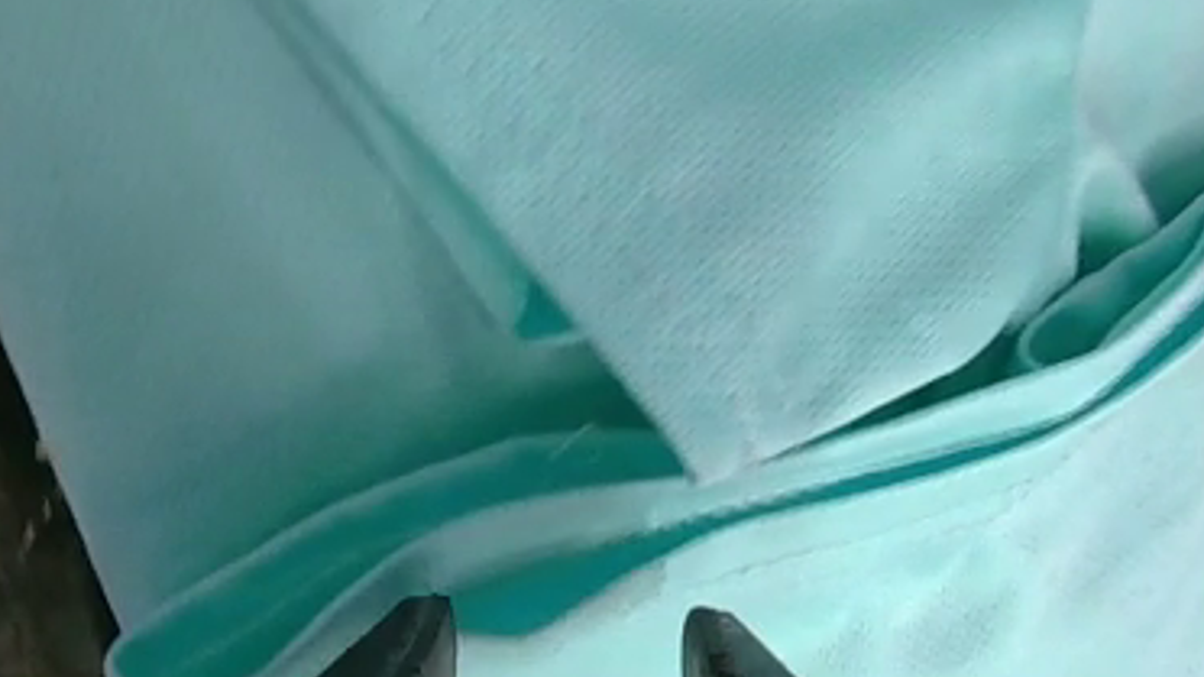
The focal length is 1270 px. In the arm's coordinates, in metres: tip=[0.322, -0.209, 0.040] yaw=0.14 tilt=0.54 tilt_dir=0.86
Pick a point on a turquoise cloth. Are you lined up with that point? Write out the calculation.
Turquoise cloth: pixel (584, 160)
Spot straight below the gripper: (543, 606)
Gap right in the image ≈ 0.006 m
Gap up in the image ≈ 0.055 m
Image right, in the arm's axes = (cos(yaw), sin(yaw)) = (cos(0.14), sin(0.14)) = (0.990, 0.140)
Image up, in the arm's axes = (-sin(yaw), cos(yaw)) = (-0.140, 0.990)
Move = gap right · image right + gap up · image up = 0.006 · (0.990, 0.140) + 0.055 · (-0.140, 0.990) = (-0.002, 0.055) m
Target = tip + move = (0.322, -0.209) + (-0.002, 0.055) = (0.320, -0.154) m
Length of the move = √((-0.002)² + 0.055²) = 0.055 m
Lined up (within 0.02 m)? 0.055 ≥ 0.02, so no
